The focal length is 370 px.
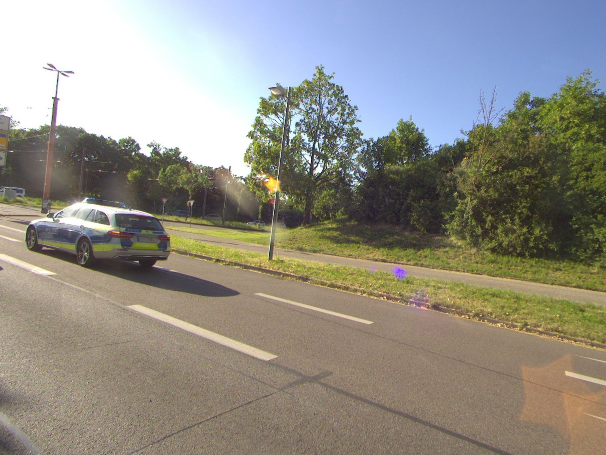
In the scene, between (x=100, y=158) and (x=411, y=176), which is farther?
(x=100, y=158)

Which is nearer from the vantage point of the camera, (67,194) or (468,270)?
(468,270)

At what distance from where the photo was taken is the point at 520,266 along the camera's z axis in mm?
15425

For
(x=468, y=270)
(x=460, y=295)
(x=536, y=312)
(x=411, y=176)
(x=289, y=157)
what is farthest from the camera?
(x=289, y=157)

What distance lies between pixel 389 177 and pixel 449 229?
7.44 metres

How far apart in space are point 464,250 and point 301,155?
12.3 meters

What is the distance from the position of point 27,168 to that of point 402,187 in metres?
69.4

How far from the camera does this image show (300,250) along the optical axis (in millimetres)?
20889

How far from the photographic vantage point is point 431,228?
2078cm

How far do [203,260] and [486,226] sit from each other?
43.5 ft

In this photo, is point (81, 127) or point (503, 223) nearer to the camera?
point (503, 223)

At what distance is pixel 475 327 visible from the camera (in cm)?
768

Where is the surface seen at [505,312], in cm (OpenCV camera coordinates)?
(471, 191, 842)

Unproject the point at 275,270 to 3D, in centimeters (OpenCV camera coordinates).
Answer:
(-90, 137, 1247)

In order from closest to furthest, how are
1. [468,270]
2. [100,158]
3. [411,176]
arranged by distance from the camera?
[468,270], [411,176], [100,158]

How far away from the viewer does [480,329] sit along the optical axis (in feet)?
24.6

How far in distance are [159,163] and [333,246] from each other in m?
68.3

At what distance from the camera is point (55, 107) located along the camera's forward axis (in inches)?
1386

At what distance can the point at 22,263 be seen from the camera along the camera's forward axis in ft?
29.4

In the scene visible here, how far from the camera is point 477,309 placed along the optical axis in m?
8.64

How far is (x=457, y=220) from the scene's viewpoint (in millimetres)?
18710

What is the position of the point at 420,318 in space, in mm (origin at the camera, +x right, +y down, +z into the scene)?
(2571, 1895, 7960)

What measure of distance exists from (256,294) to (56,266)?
4.84m
